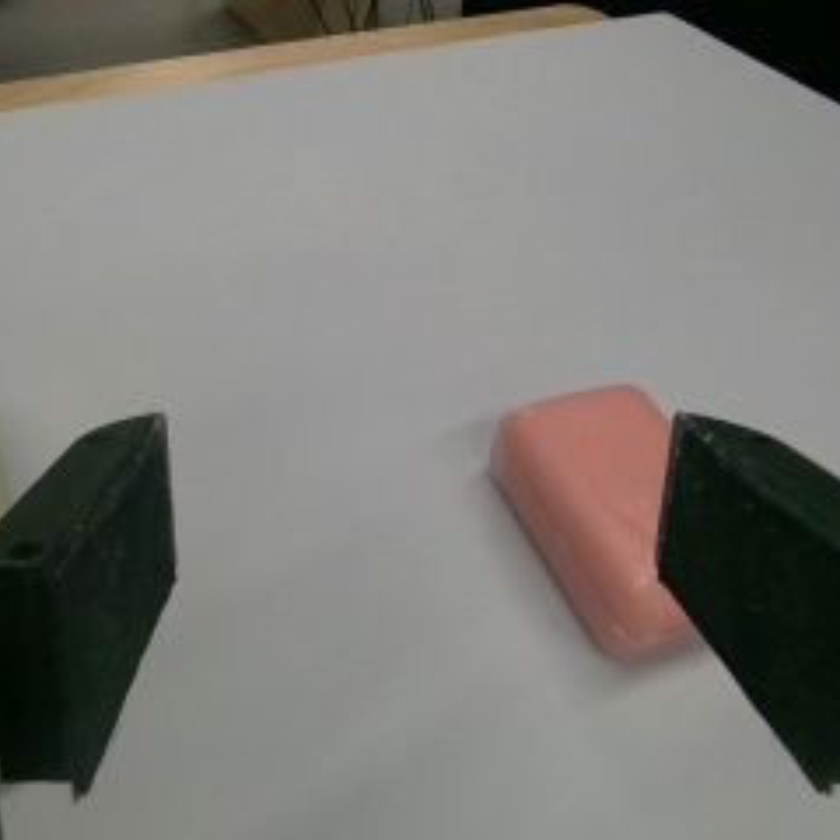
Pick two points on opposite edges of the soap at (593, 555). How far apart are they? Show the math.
Actual span ≈ 7.7 cm
Edge pixels: (574, 394), (605, 651)
Span in the image = √((605 - 574)² + (651 - 394)²) = 259 px
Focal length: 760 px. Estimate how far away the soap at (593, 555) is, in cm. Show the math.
Depth = focal length × actual span / span in the image = 760 × 7.7 / 259 = 22.6 cm
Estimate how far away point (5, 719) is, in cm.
6.9
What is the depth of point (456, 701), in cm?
19.6
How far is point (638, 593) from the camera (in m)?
0.194
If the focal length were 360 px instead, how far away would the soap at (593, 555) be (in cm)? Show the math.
Depth = focal length × actual span / span in the image = 360 × 7.7 / 259 = 10.7 cm
